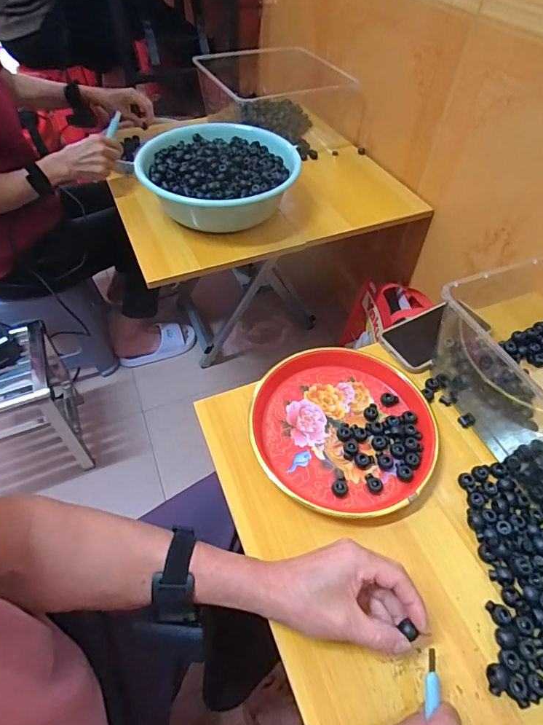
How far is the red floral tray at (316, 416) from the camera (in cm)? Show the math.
Endpoints: (250, 433), (438, 434)
True size ≈ 23.7 cm
Apparent size = √((438 − 250)² + (434 − 433)²) = 188 px
Focal length ≈ 420 px
Distance from the camera = focal length × true size / apparent size = 420 × 23.7 / 188 = 52.9 cm
